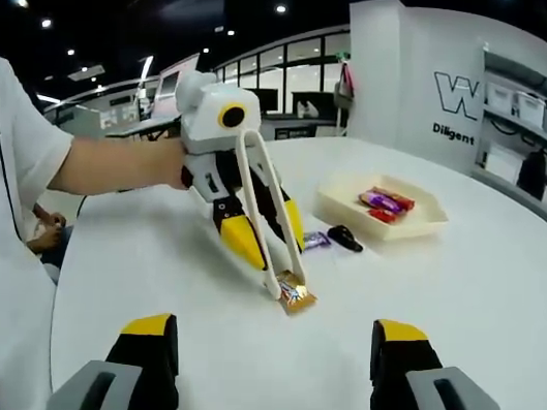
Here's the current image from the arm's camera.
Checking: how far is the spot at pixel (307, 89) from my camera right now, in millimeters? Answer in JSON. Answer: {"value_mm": 3893}
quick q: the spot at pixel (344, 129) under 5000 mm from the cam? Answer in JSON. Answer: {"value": true}
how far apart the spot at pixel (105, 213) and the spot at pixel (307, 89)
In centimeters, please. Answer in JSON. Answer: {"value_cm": 439.5}
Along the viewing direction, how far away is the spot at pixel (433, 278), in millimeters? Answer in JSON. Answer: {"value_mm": 182}
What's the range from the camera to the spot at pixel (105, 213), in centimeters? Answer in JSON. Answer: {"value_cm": 30.5}
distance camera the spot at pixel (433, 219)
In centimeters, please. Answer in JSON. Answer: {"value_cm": 27.3}
